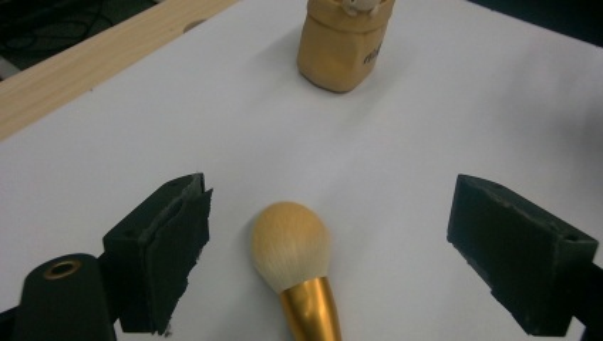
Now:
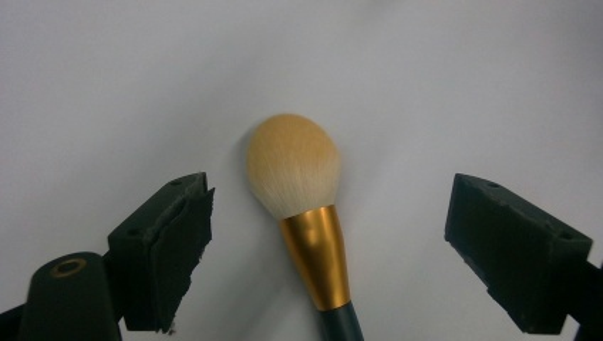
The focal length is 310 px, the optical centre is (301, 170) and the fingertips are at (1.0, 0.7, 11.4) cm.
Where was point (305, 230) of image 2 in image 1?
[301, 301]
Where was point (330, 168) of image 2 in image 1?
[322, 244]
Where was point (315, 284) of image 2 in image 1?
out of view
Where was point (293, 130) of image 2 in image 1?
[290, 213]
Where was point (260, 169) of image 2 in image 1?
[263, 247]
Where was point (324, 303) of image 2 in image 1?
out of view
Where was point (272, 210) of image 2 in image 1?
[272, 285]
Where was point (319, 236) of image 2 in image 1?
[314, 305]
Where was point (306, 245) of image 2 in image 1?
[302, 314]
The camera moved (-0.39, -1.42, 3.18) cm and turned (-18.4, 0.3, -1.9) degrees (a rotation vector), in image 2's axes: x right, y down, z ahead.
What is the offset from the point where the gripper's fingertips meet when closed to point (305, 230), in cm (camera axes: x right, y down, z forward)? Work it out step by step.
Match in image 1: (301, 301)
Lens distortion: small
With the camera's turn undone = (301, 301) rotated by (18.4, -0.3, 1.9) degrees = (297, 194)
Shift in y = 194 - 230 = -36 px
Pixels from centre = 194 - 170 = 24 px
Depth = (focal length * move down - pixels from centre * move ahead) / shift = (310 * (-1.42) - 24 * 3.18) / (-36) = (-440.2 - 76.32) / (-36) = -516.52 / (-36) = 14.3 cm
Right of the camera = (x - centre x) * depth / focal length = (305 - 301) * 14.3 / 310 = 0.2 cm
Down from the camera = (y - centre y) * depth / focal length = (230 - 170) * 14.3 / 310 = 2.8 cm
Offset = (right, down, depth) - fingertips = (0.2, 2.8, 14.3) - (1.0, 0.7, 11.4) = (-0.8, 2.1, 2.9) cm
Between the fingers? no
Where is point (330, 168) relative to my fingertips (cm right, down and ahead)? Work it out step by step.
Match in image 1: (322, 244)
Lens distortion: small
With the camera's turn undone = (322, 244) rotated by (18.4, -0.3, 1.9) degrees = (319, 144)
Shift in y = 144 - 168 = -24 px
Pixels from centre = 144 - 170 = -26 px
Depth = (focal length * move down - pixels from centre * move ahead) / shift = (310 * (-1.42) - (-26) * 3.18) / (-24) = (-440.2 - (-82.68)) / (-24) = -357.52 / (-24) = 14.9 cm
Right of the camera = (x - centre x) * depth / focal length = (330 - 301) * 14.9 / 310 = 1.4 cm
Down from the camera = (y - centre y) * depth / focal length = (168 - 170) * 14.9 / 310 = -0.1 cm
Offset = (right, down, depth) - fingertips = (1.4, -0.1, 14.9) - (1.0, 0.7, 11.4) = (0.4, -0.8, 3.5) cm
Between the fingers? no
